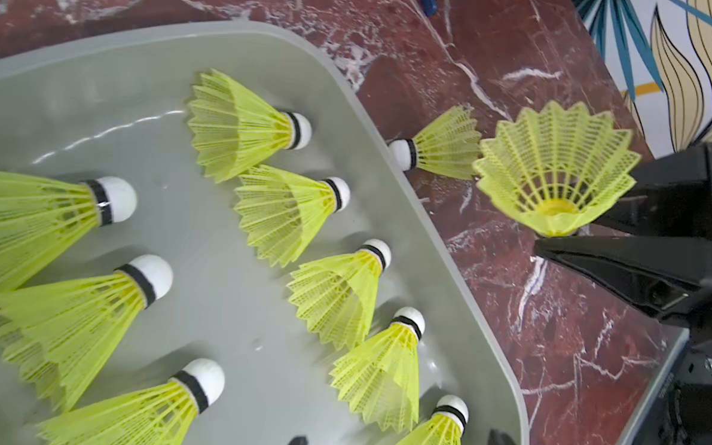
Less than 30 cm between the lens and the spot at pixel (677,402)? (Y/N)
N
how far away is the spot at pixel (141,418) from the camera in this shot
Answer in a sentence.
The distance from the camera to the spot at pixel (141,418) comes out to 20.9 cm.
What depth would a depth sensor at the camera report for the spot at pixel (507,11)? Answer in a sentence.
Relative to the camera, the spot at pixel (507,11) sits at a depth of 51.4 cm.
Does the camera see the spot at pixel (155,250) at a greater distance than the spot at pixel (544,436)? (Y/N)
N
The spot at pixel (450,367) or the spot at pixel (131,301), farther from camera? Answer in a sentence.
From the camera's viewpoint, the farther of the spot at pixel (450,367) and the spot at pixel (131,301) is the spot at pixel (450,367).
